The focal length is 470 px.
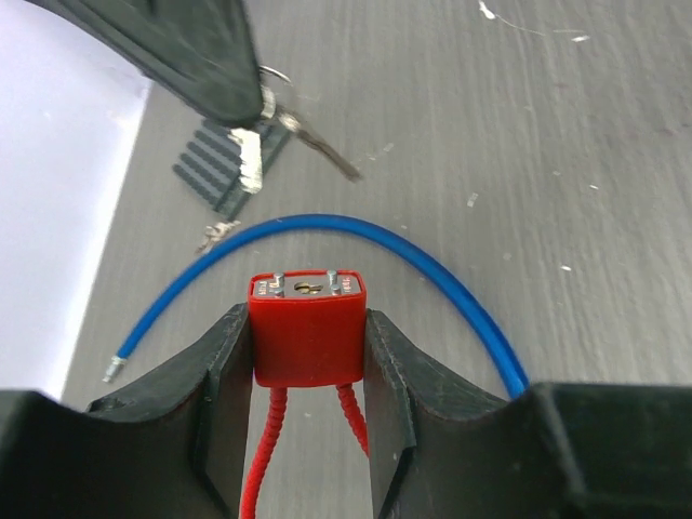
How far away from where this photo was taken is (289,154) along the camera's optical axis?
1.493ft

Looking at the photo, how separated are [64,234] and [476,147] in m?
0.573

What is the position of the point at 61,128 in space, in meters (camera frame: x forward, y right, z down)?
(0.654, -0.417, -0.193)

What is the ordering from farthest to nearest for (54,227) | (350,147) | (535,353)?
(54,227) > (350,147) > (535,353)

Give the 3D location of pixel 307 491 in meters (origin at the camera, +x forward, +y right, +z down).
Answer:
(0.299, -0.025, 0.150)

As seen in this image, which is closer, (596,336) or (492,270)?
(596,336)

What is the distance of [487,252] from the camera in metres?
0.291

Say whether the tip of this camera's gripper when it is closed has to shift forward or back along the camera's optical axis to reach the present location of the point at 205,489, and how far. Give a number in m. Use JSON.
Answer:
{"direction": "back", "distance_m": 0.070}

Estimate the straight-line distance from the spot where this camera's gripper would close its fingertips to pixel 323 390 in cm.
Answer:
18.9

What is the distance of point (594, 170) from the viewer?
272 millimetres

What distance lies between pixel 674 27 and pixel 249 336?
0.302 meters

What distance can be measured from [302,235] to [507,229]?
0.174m

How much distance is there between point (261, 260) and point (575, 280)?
25.7cm

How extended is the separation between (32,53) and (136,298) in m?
0.420

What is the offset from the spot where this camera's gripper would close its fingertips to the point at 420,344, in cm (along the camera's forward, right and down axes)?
(14.5, 5.9, 3.4)

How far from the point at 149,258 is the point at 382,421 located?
0.506 metres

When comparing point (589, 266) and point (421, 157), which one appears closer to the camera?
point (589, 266)

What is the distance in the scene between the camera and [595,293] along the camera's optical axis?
24.6 cm

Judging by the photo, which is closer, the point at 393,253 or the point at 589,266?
the point at 589,266

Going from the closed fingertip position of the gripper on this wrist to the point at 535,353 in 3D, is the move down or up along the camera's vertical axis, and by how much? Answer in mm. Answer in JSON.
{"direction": "down", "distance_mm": 31}

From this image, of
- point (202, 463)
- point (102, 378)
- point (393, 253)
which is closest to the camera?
point (202, 463)

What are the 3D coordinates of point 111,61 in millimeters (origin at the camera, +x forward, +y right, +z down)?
(747, -389, -330)

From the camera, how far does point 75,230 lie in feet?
2.104

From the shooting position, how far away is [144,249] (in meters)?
0.561

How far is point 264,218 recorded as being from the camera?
0.439 meters

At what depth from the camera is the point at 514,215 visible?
290 millimetres

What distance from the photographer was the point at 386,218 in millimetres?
350
